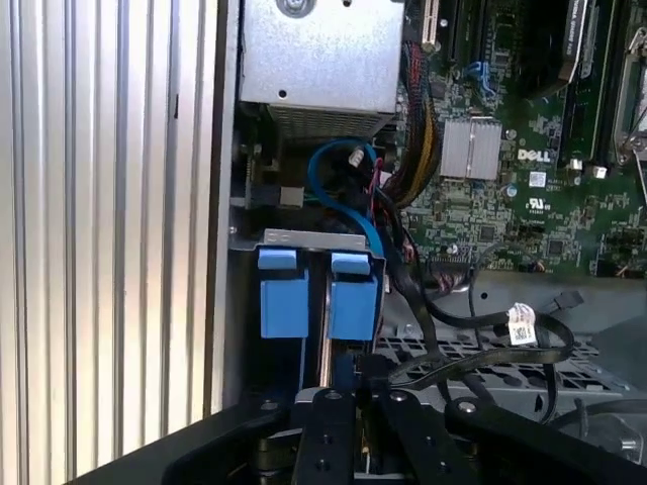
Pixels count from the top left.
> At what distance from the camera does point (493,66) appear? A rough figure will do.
298 mm
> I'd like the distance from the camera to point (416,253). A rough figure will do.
312 mm
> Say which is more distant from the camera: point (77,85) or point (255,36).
point (77,85)
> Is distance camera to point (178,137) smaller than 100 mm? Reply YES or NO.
NO
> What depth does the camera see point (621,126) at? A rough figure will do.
306 mm
